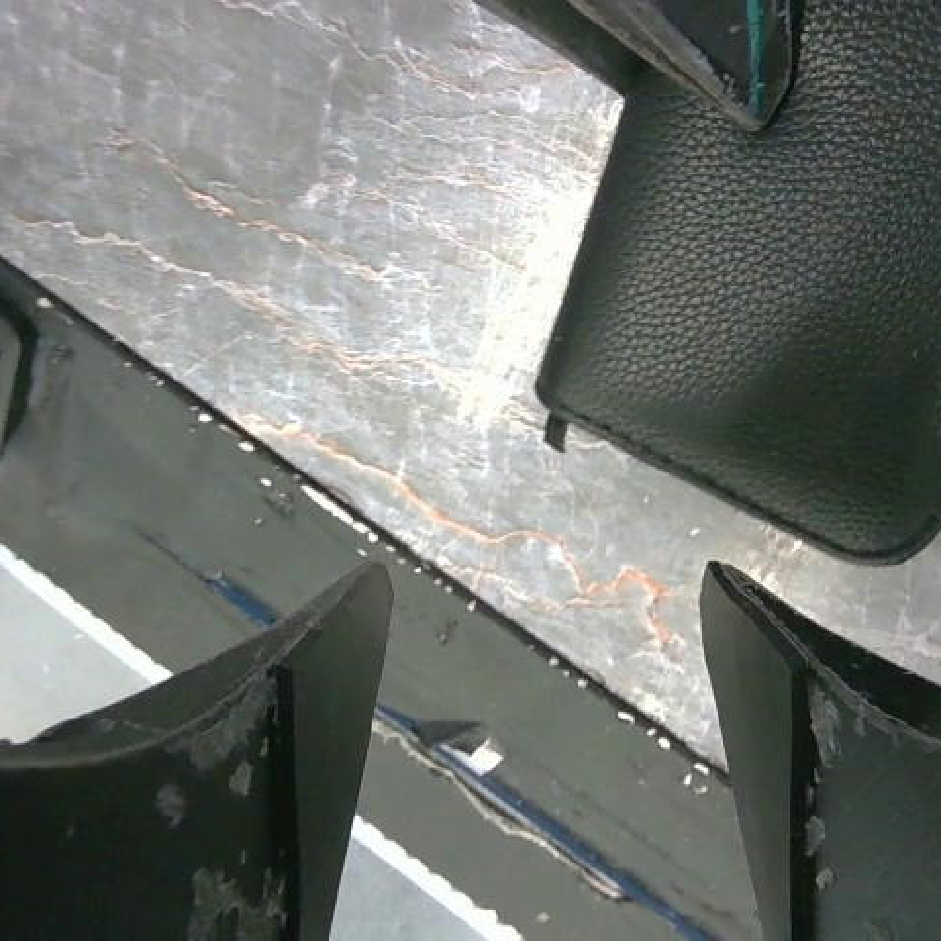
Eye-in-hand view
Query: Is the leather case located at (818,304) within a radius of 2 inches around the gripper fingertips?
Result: Nope.
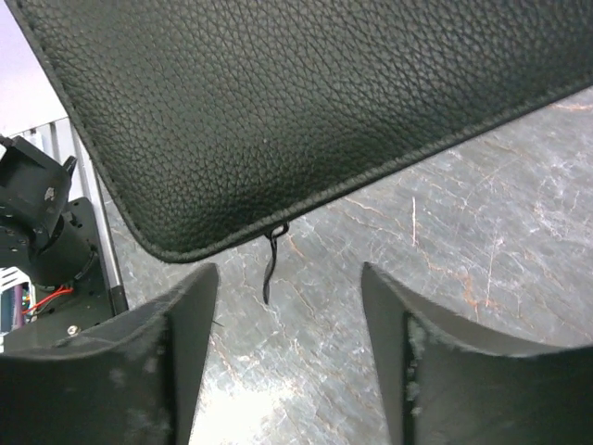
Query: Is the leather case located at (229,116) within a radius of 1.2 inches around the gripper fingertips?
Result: Nope.
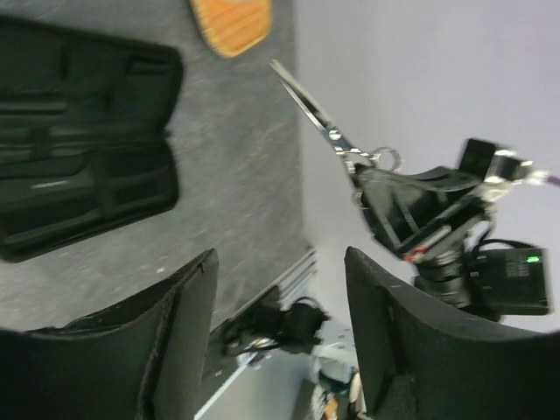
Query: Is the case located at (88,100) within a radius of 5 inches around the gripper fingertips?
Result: Nope.
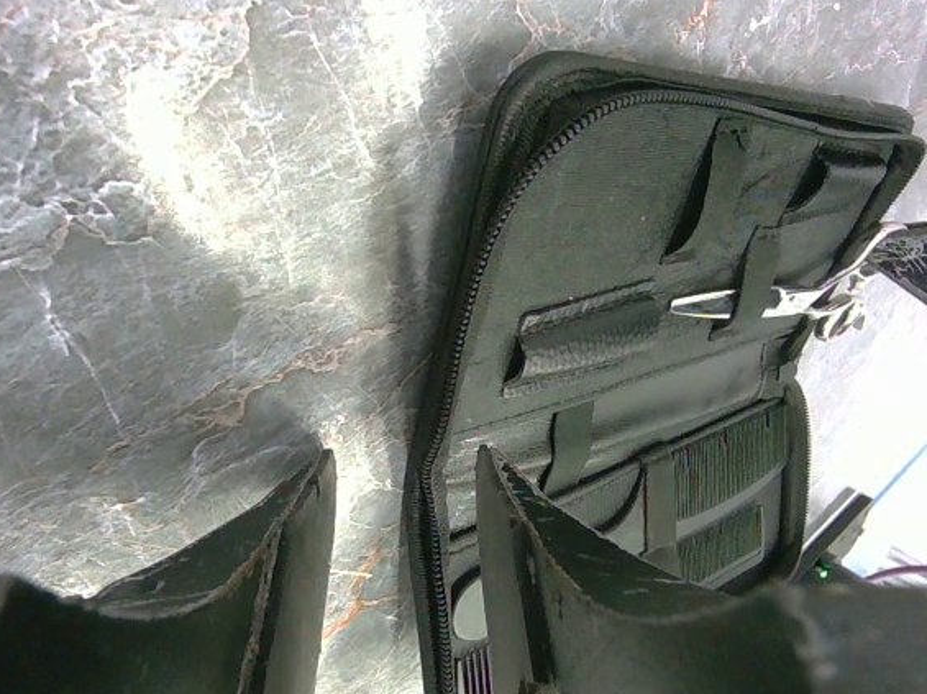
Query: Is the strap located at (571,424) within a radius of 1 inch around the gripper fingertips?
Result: Nope.
